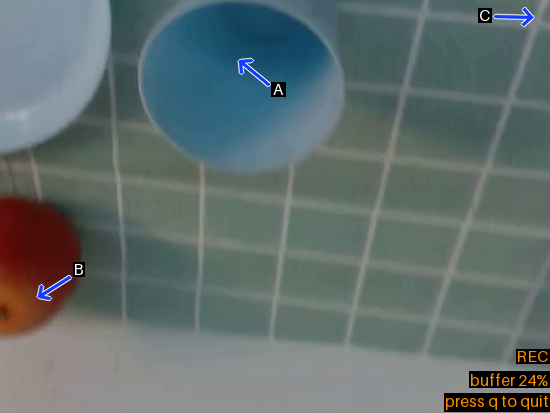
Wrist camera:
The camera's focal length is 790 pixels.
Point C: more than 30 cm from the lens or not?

Yes

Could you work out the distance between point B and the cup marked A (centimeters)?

17 cm

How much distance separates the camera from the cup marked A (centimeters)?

36 cm

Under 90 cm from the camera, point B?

Yes

